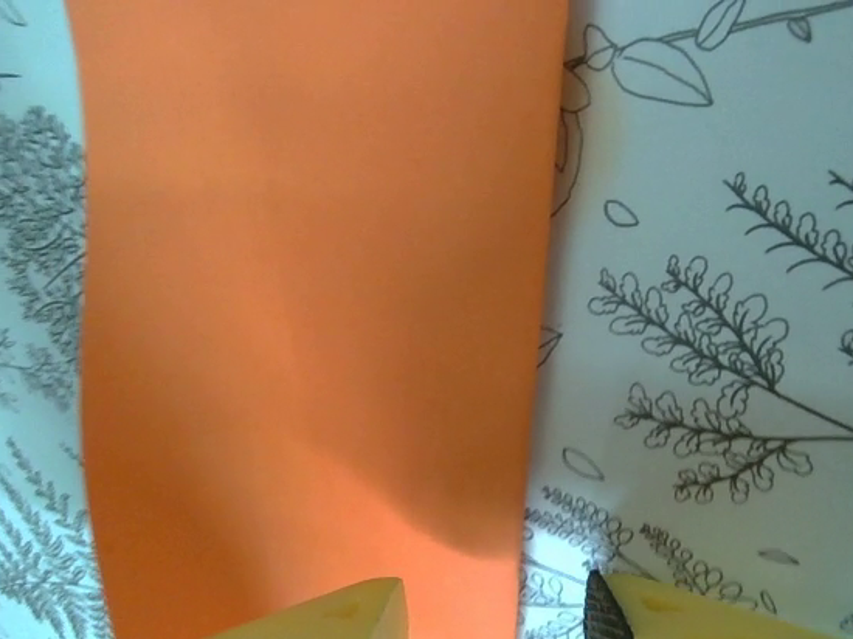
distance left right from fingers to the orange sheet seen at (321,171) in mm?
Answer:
27 mm to the left.
